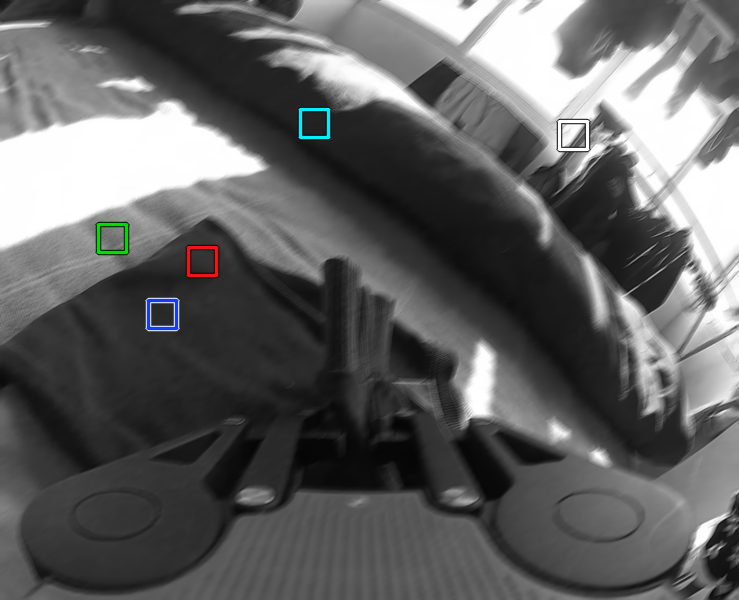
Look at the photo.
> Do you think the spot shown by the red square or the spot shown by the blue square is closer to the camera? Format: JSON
{"value": "spot shown by the blue square"}
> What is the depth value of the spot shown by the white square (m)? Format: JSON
{"value_m": 1.613}
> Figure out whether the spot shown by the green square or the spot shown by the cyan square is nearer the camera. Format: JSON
{"value": "spot shown by the green square"}
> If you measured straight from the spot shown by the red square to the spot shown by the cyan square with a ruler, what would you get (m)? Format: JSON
{"value_m": 0.327}
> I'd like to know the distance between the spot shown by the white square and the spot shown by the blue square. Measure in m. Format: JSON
{"value_m": 2.347}
